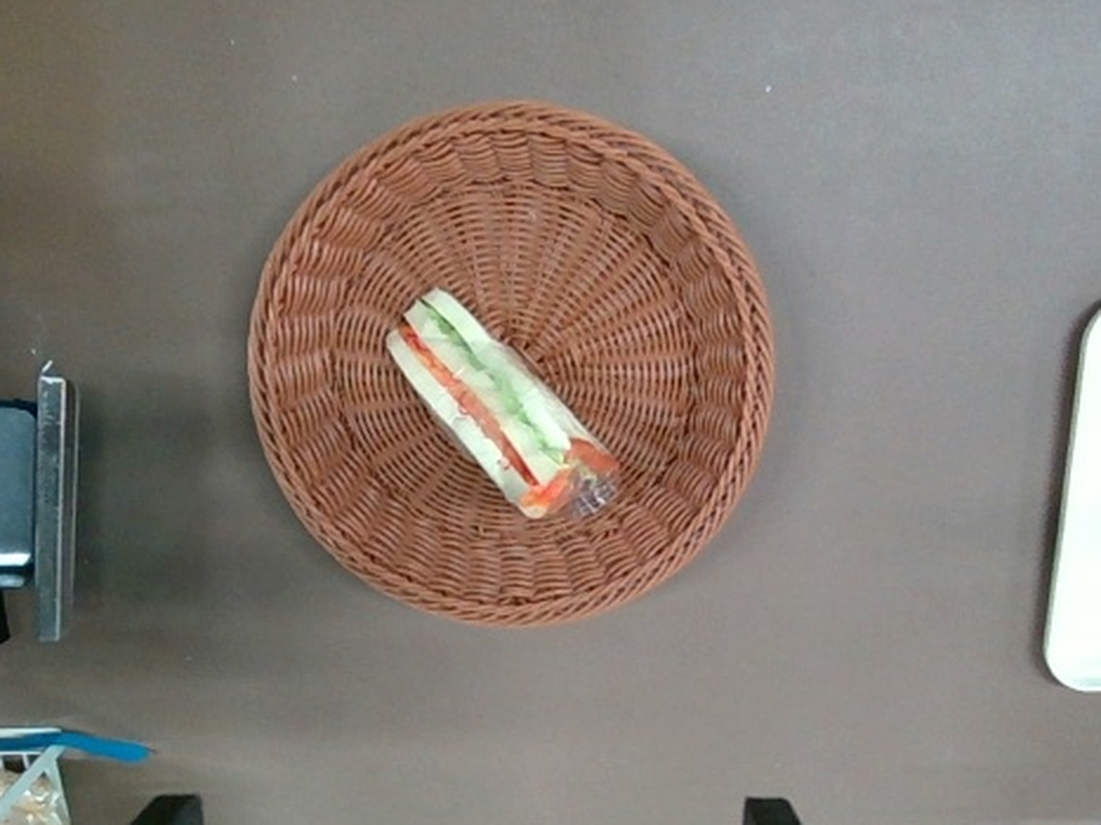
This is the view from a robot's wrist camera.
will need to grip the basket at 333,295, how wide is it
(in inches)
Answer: Looks like 11.5 inches.
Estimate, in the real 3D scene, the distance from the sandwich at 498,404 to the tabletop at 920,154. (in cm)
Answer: About 28.6 centimeters, straight-line.
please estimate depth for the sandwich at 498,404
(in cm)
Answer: It's roughly 47.3 centimeters from the lens.
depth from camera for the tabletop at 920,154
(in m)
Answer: It's 0.521 meters away.
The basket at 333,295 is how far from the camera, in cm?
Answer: Looks like 53.7 centimeters.
